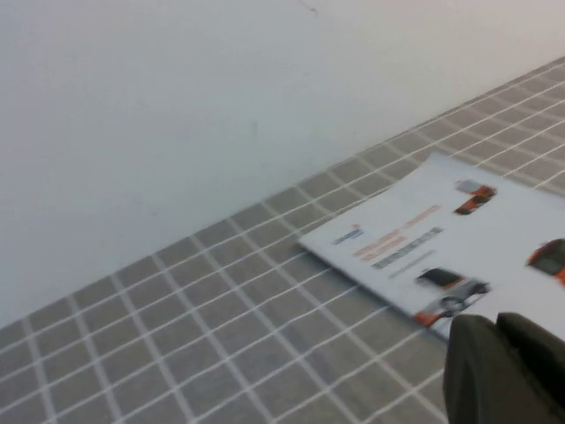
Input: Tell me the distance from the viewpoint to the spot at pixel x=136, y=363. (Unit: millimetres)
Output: 488
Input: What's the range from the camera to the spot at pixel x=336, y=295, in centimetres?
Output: 51.0
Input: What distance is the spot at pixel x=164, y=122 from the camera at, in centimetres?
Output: 56.9
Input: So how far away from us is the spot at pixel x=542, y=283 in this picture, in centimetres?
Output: 46.7
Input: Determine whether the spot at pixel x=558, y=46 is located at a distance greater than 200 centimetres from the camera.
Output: No.
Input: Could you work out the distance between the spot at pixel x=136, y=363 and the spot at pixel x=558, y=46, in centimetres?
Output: 79.4
